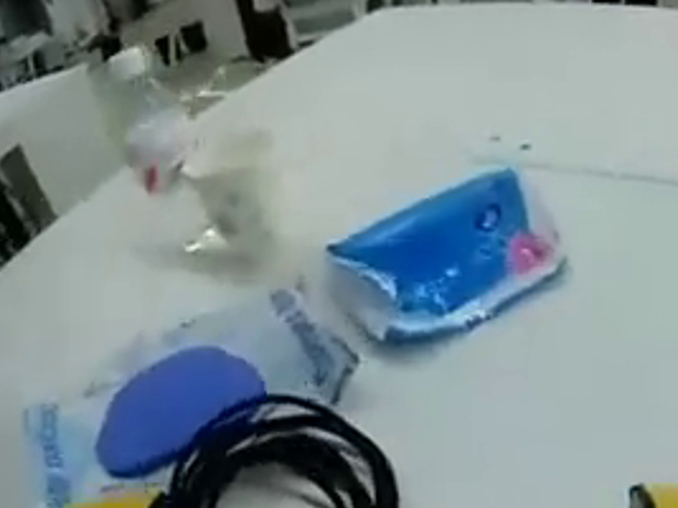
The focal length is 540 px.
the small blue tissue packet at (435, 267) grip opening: 8.0 centimetres
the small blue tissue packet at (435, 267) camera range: 32.1 centimetres
